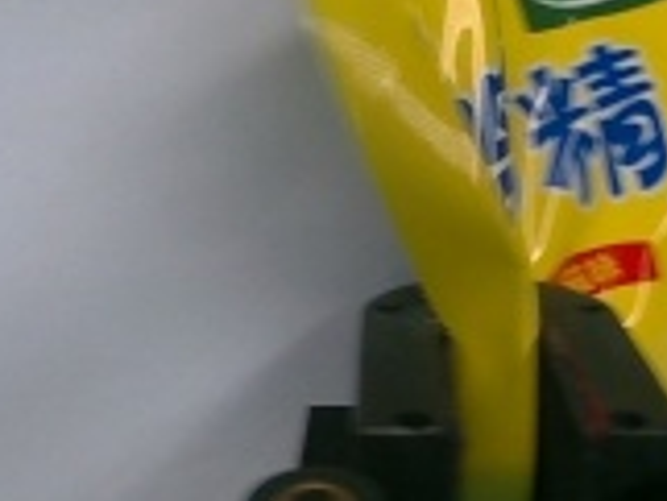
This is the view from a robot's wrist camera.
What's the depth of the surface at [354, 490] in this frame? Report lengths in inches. 2.7 inches
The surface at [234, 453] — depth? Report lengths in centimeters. 11.1 centimeters
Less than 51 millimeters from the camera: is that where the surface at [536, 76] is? no
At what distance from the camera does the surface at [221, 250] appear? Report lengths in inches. 4.8 inches
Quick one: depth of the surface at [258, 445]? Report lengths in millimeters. 111 millimeters
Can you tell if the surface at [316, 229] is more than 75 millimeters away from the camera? yes
